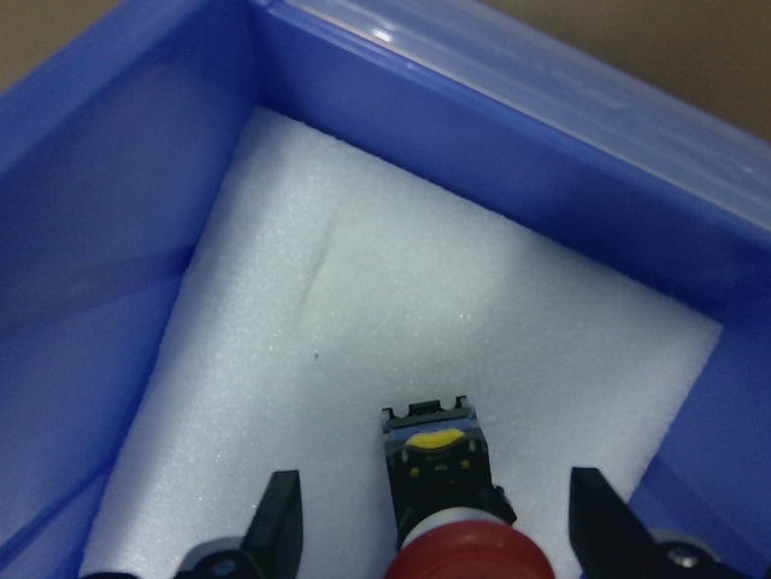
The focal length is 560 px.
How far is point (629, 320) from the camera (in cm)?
18.7
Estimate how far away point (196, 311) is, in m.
0.185
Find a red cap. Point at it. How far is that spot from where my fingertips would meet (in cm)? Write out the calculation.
Where the fingertips would meet: pixel (432, 492), depth ≈ 16.0 cm
Red cap: pixel (466, 549), depth ≈ 11.3 cm
Ahead = object depth - fingertip depth = 11.3 - 16.0 = -4.7 cm
Right of the fingertips ≈ 0.3 cm
Down from the fingertips ≈ -0.6 cm
Distance = √(ahead² + right² + down²) = √((-4.7)² + 0.3² + (-0.6)²) = 4.7 cm
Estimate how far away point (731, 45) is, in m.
0.201
